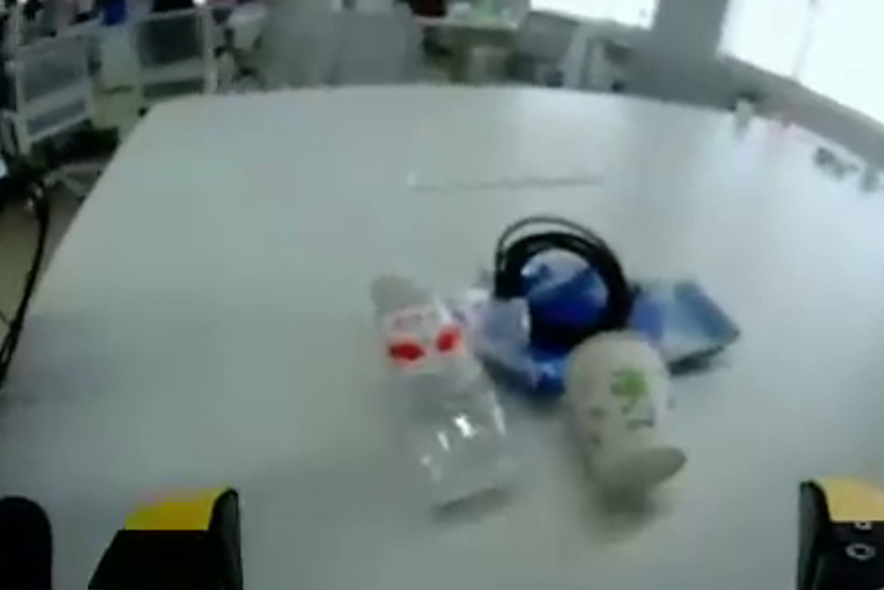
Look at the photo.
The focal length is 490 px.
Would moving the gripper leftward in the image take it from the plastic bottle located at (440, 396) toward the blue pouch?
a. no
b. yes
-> a. no
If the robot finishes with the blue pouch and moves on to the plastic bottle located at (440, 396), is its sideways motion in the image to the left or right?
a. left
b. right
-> a. left
